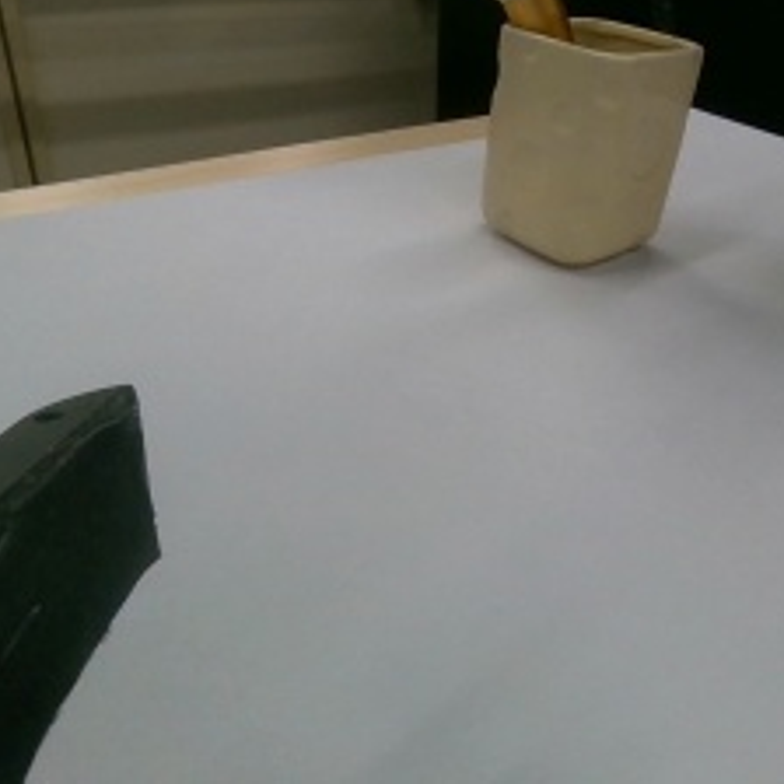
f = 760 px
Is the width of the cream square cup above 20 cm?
no

